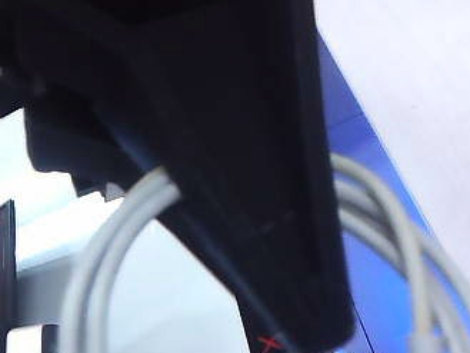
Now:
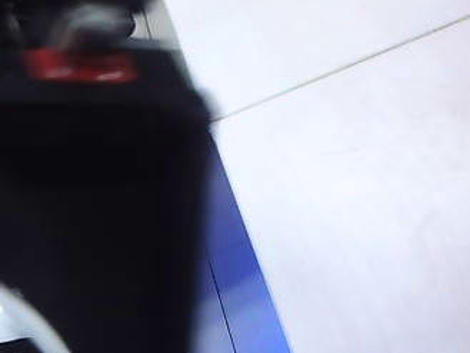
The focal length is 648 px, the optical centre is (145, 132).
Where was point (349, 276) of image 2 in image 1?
[466, 114]
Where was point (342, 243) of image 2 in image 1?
[455, 82]
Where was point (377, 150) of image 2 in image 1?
out of view
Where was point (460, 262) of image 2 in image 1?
out of view
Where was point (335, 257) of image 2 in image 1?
[448, 97]
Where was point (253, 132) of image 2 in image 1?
out of view
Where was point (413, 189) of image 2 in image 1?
out of view
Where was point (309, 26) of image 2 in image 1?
out of view
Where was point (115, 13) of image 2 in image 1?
moved
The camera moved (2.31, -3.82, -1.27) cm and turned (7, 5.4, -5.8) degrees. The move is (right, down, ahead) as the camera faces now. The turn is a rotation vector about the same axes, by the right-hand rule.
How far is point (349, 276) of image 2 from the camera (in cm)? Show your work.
Same point in image 1: (466, 114)
Lens distortion: small
With the camera's turn undone = (466, 114) rotated by (-7, -5.4, 5.8) degrees = (391, 221)
Shift in y = 221 - 276 = -55 px
Pixels from centre = 221 - 132 = 89 px
Depth = (focal length * move down - pixels from centre * move ahead) / shift = (648 * (-3.82) - 89 * (-1.27)) / (-55) = (-2475.36 - (-113.03)) / (-55) = -2362.33 / (-55) = 43.0 cm
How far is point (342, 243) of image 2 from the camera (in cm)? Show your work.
Same point in image 1: (455, 82)
Lens distortion: small
With the camera's turn undone = (455, 82) rotated by (-7, -5.4, 5.8) degrees = (383, 189)
Shift in y = 189 - 243 = -54 px
Pixels from centre = 189 - 132 = 57 px
Depth = (focal length * move down - pixels from centre * move ahead) / shift = (648 * (-3.82) - 57 * (-1.27)) / (-54) = (-2475.36 - (-72.39)) / (-54) = -2402.97 / (-54) = 44.5 cm
